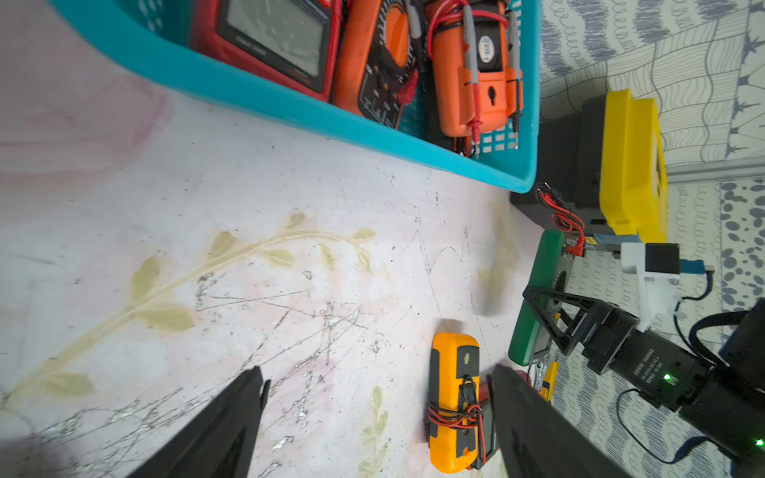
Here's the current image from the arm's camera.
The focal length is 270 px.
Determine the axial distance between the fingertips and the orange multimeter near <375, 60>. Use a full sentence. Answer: The approach-axis offset between the TCP and the orange multimeter near <375, 60> is 181 mm.
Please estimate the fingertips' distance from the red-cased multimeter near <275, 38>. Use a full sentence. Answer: The Euclidean distance from the gripper fingertips to the red-cased multimeter near <275, 38> is 182 mm.
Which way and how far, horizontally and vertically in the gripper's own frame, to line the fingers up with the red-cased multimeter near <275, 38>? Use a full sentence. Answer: The sideways and vertical offset from the gripper's axis to the red-cased multimeter near <275, 38> is 61 mm to the left and 113 mm up.
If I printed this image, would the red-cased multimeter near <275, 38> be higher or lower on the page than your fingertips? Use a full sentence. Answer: The red-cased multimeter near <275, 38> is higher in the image.
